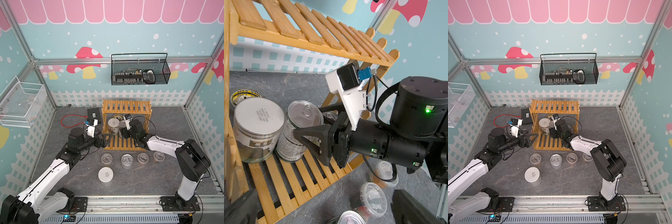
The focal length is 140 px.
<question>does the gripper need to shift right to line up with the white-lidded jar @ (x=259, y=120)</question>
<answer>No</answer>
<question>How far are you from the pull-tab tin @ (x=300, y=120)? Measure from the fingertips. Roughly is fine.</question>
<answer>My estimate: 7 inches.</answer>
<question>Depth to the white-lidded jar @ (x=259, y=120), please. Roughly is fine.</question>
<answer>Maybe 10 inches.</answer>
